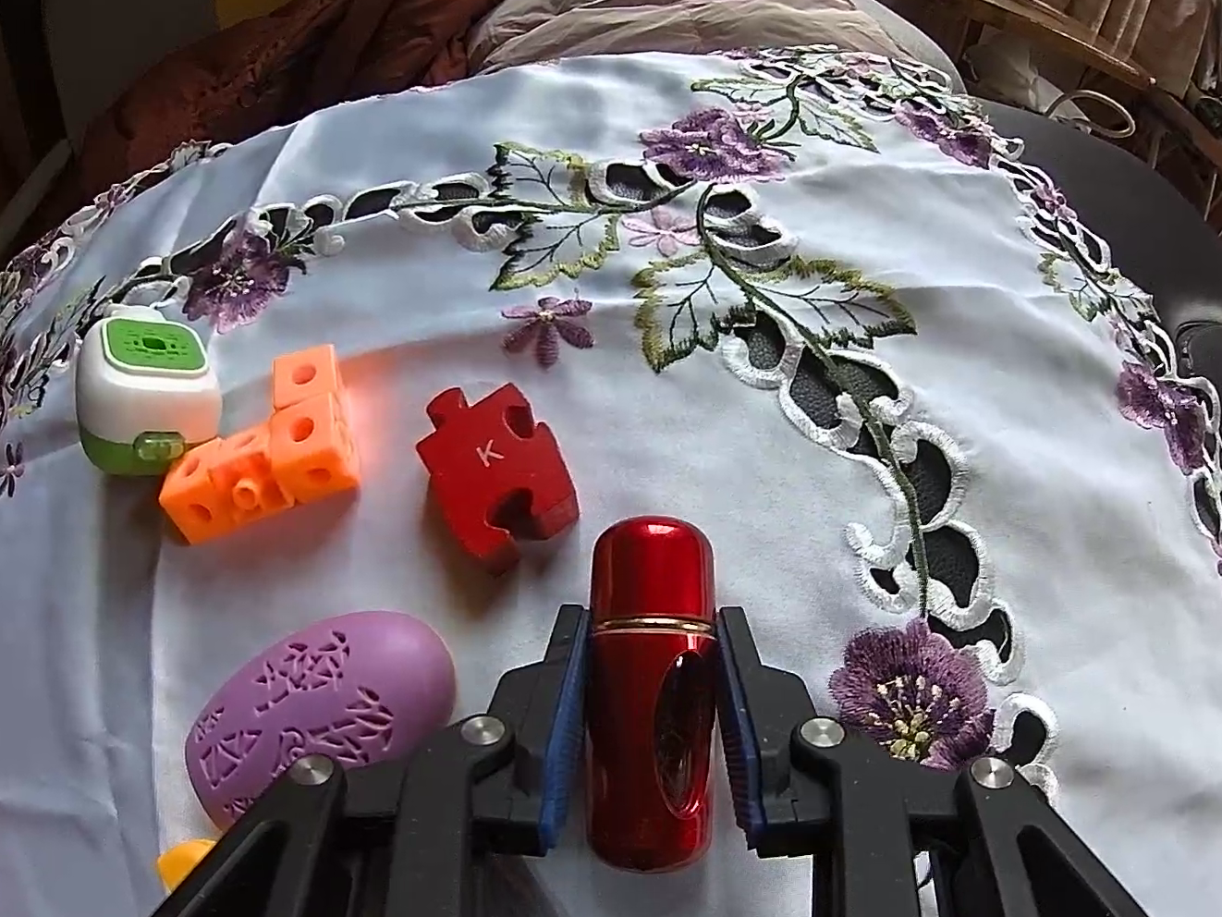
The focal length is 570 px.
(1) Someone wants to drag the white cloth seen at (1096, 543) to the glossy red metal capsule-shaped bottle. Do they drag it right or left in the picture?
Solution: left
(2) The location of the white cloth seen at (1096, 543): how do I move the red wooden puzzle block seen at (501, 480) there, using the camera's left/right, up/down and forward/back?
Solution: 17.7 cm right; 2.0 cm down; 0.7 cm forward
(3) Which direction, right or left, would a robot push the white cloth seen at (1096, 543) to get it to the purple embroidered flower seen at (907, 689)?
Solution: left
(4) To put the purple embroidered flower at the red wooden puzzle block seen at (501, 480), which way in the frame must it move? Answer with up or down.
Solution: up
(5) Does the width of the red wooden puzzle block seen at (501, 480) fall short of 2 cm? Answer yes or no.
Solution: no
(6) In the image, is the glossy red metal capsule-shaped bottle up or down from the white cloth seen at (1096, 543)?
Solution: down
